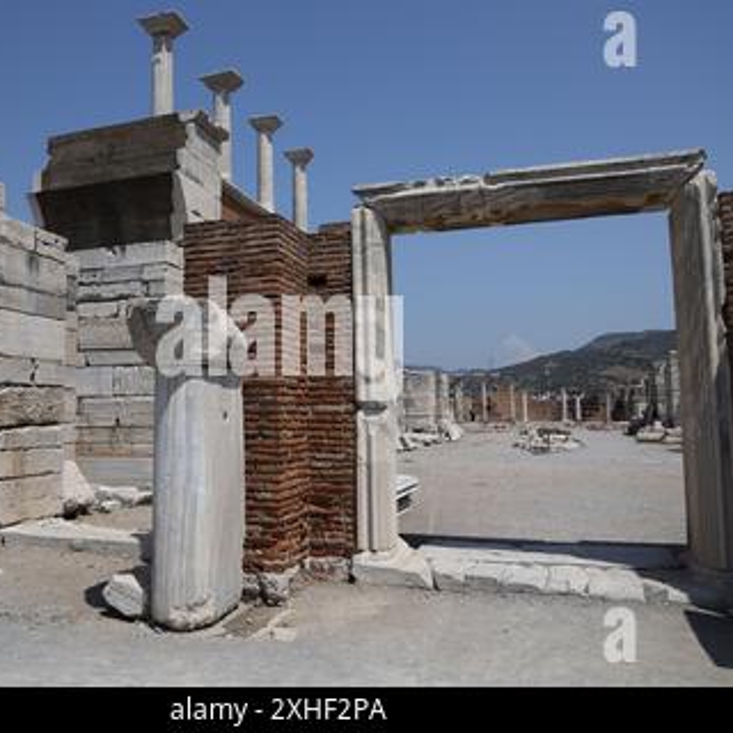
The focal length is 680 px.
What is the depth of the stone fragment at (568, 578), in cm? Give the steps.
Endpoints: (548, 580), (589, 580)
Real span ≈ 30.9 cm
Apparent span = 589 − 548 = 41 px
Depth = focal length × real span / apparent span = 680 × 30.9 / 41 = 512.5 cm
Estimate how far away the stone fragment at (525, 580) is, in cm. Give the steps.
Endpoints: (503, 577), (547, 579)
Real span ≈ 33.2 cm
Apparent span = √((547 − 503)² + (579 − 577)²) = 44 px
Depth = focal length × real span / apparent span = 680 × 33.2 / 44 = 513.1 cm
